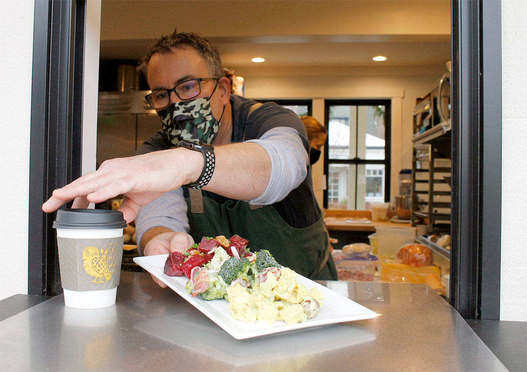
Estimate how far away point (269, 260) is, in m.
0.740
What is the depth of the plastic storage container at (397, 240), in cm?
327.9
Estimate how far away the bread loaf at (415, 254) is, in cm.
240.8
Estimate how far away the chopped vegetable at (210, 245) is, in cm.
80.4
